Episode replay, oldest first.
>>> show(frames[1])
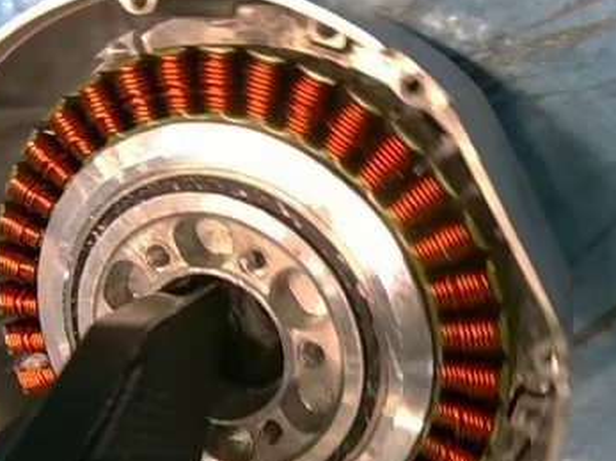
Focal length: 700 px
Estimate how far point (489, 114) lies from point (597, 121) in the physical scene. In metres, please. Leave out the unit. 0.016
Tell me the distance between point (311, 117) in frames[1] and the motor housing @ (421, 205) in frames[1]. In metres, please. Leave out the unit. 0.018
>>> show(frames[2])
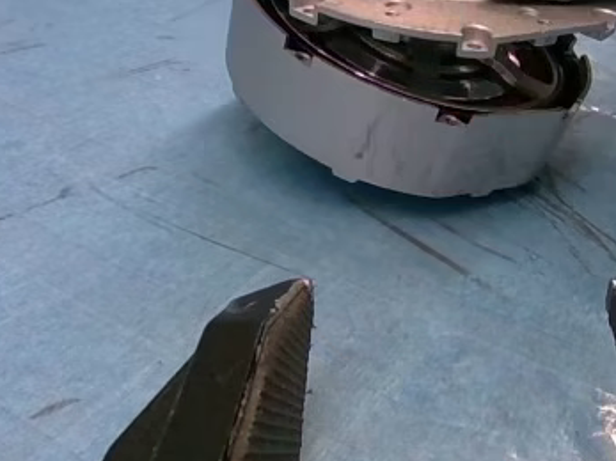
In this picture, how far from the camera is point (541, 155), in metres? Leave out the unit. 0.163
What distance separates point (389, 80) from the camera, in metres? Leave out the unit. 0.145
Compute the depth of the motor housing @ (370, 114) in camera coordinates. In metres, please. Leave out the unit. 0.147
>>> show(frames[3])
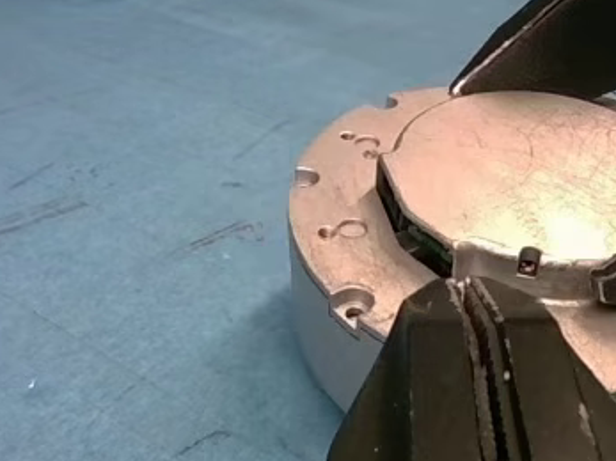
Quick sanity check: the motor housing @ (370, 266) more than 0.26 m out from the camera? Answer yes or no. no
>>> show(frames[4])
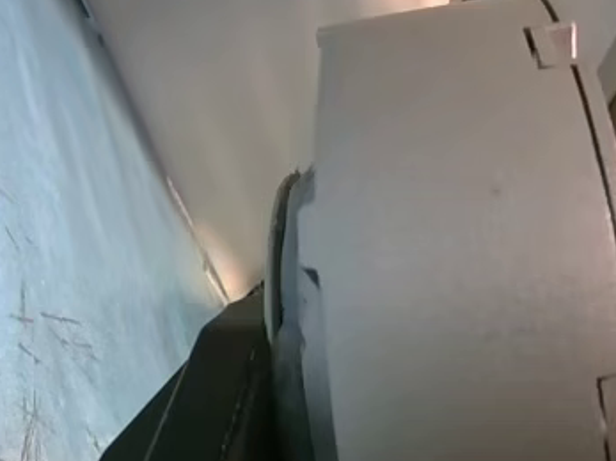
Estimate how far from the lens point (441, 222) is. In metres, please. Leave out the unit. 0.070
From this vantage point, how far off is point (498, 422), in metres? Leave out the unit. 0.064
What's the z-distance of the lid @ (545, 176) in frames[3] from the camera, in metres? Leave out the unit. 0.123
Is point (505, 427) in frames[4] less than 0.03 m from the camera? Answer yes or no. no
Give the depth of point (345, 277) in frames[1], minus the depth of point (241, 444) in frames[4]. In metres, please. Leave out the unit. 0.021
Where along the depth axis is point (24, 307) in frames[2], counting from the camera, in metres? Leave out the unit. 0.136
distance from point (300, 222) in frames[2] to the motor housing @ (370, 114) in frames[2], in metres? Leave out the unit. 0.031
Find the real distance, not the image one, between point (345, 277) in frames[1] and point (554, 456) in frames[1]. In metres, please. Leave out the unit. 0.034
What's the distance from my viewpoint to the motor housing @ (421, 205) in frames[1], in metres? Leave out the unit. 0.085
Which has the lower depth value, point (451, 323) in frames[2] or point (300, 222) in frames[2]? point (451, 323) in frames[2]
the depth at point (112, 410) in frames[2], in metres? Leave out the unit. 0.116
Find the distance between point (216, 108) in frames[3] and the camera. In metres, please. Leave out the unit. 0.249
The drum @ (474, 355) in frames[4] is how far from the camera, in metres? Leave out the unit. 0.065
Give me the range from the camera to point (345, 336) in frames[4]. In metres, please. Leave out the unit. 0.068
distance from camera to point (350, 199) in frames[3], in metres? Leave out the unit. 0.132
